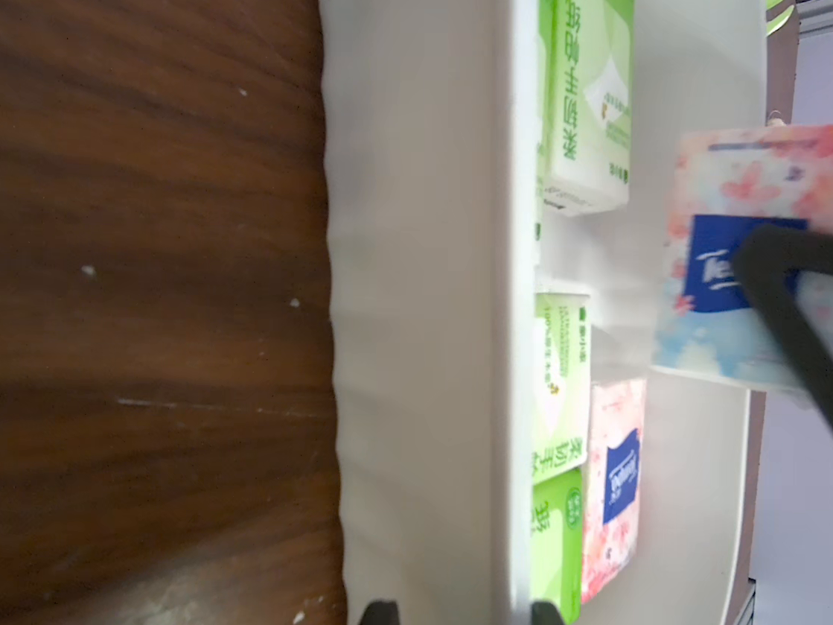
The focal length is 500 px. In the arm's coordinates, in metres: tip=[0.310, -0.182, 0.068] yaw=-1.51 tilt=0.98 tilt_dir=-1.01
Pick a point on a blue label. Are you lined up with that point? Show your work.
Blue label: pixel (717, 231)
Going straight down, the gripper lands at: (391, 565)
Gap right in the picture ≈ 0.106 m
Gap up in the picture ≈ 0.073 m
Picture right, in the arm's axes = (cos(yaw), sin(yaw)) = (cos(-1.51), sin(-1.51)) = (0.061, -0.998)
Picture up, in the arm's axes = (-sin(yaw), cos(yaw)) = (0.998, 0.061)
Move = gap right · picture right + gap up · picture up = 0.106 · (0.061, -0.998) + 0.073 · (0.998, 0.061) = (0.079, -0.101) m
Goal = tip + move = (0.310, -0.182) + (0.079, -0.101) = (0.389, -0.283) m
Length of the move = √(0.079² + (-0.101)²) = 0.128 m
Lined up (within 0.02 m)? 0.128 ≥ 0.02, so no
